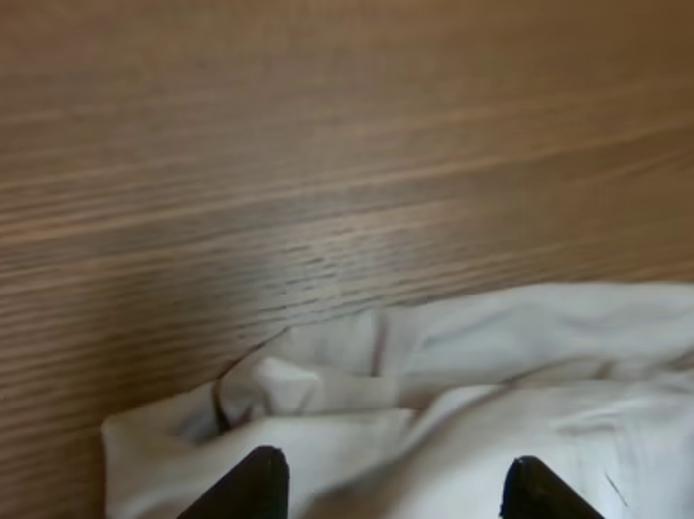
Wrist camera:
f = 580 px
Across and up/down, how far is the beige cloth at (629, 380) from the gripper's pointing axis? Right by 3.9 inches; down by 3.0 inches.
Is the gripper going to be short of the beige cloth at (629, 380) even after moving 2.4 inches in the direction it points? Yes.
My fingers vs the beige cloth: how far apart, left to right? Right by 3.9 inches.
